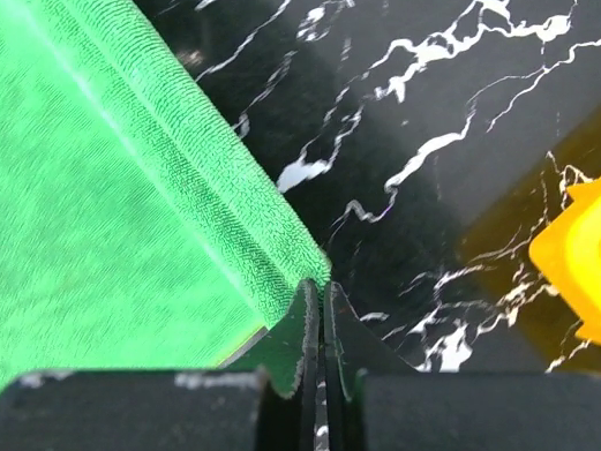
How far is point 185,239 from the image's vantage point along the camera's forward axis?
223 millimetres

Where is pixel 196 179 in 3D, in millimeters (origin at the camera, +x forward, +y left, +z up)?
(158, 35, 16)

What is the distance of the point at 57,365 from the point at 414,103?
220 millimetres

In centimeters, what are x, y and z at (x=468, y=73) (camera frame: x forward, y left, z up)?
(23.9, -9.1, 8.2)

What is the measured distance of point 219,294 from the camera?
0.223 meters

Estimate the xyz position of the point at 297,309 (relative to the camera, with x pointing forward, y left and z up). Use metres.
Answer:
(0.117, 0.001, -0.022)

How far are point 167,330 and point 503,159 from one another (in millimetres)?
194

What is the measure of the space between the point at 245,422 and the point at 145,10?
0.247m

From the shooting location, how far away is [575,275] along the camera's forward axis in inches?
6.86

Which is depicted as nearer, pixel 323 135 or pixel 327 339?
pixel 327 339

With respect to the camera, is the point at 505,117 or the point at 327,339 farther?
the point at 505,117

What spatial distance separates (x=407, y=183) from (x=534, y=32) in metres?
0.111

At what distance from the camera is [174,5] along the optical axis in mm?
236

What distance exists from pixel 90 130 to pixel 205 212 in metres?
0.102

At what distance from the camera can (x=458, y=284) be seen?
0.768 ft

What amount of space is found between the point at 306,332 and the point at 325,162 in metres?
0.146

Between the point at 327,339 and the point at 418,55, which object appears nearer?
the point at 327,339

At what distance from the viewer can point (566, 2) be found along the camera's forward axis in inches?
9.54

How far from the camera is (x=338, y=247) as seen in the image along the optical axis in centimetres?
23.3

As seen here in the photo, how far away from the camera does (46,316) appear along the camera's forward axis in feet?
0.720

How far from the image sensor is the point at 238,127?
0.768ft
